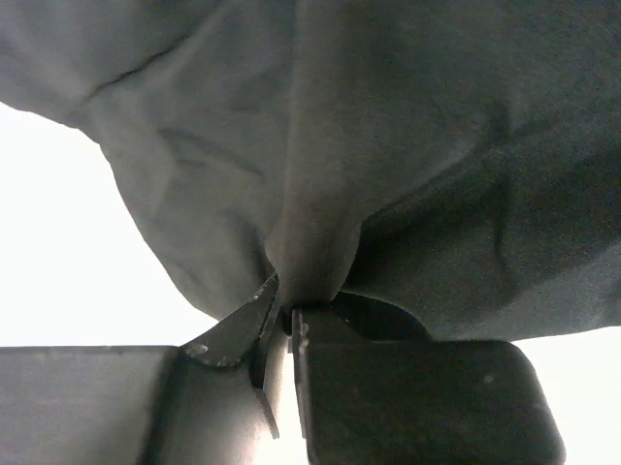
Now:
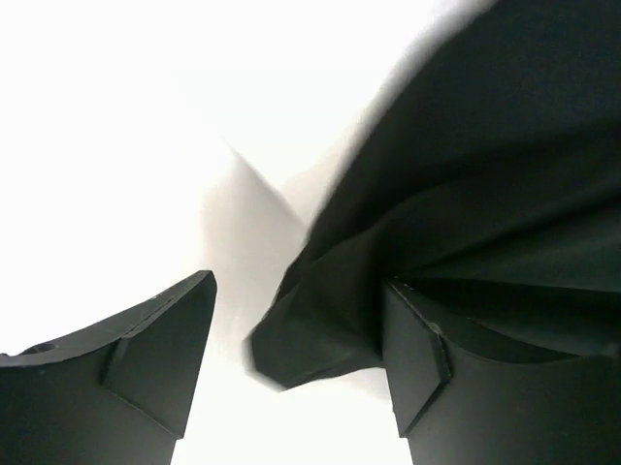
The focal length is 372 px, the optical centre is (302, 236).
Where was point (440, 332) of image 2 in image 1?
on the gripper
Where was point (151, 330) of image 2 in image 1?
on the gripper
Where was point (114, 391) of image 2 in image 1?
on the gripper
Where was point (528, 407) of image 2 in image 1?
on the gripper
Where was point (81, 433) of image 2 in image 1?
on the gripper
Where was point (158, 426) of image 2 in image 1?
on the gripper
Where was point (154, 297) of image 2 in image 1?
on the gripper
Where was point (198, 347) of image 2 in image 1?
on the gripper
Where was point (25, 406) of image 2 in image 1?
on the gripper
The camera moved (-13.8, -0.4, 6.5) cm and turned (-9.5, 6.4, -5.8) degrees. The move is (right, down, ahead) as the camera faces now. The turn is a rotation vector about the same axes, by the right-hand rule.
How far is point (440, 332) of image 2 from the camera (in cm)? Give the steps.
Same point in image 1: it moves with the camera, so can't triangulate
Depth by eye: about 8.0 cm
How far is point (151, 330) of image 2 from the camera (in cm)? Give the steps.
Same point in image 1: it moves with the camera, so can't triangulate
Depth by eye: about 9.0 cm
